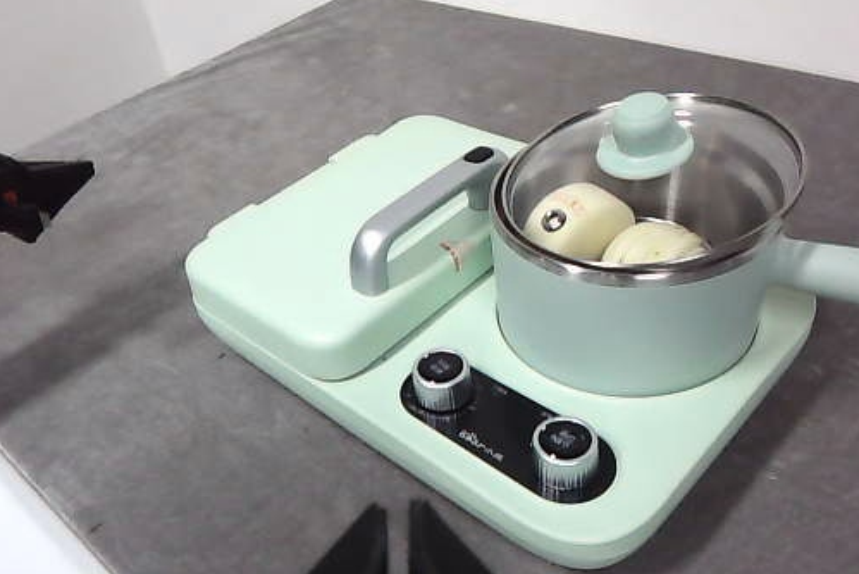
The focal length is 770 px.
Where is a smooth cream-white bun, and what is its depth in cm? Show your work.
Pixel: (574, 223)
Edges: (549, 194), (605, 248)
Apparent size = sqrt((605 - 549)**2 + (248 - 194)**2) = 78 px
Physical size ~ 4.6 cm
Depth = focal length * physical size / apparent size = 770 * 4.6 / 78 = 45.4 cm
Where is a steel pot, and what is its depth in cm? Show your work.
Pixel: (608, 328)
Edges: (655, 94), (735, 360)
Apparent size = sqrt((735 - 655)**2 + (360 - 94)**2) = 278 px
Physical size ~ 15.0 cm
Depth = focal length * physical size / apparent size = 770 * 15.0 / 278 = 41.5 cm
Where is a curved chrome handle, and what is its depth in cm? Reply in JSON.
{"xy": [470, 173], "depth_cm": 49.4}
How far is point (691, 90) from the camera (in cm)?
78.1
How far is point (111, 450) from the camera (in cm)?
53.2
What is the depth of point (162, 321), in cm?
62.9
